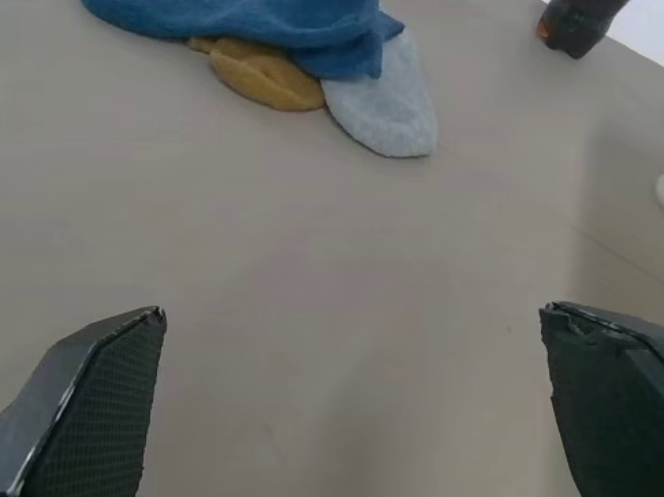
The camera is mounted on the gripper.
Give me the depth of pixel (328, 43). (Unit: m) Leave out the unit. 0.330
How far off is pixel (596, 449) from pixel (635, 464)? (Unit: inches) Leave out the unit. 0.4
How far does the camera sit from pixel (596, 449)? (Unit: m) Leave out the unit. 0.080
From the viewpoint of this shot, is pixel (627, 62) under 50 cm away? Nope
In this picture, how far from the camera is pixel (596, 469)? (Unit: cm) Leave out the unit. 7.9
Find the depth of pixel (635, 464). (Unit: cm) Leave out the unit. 7.0
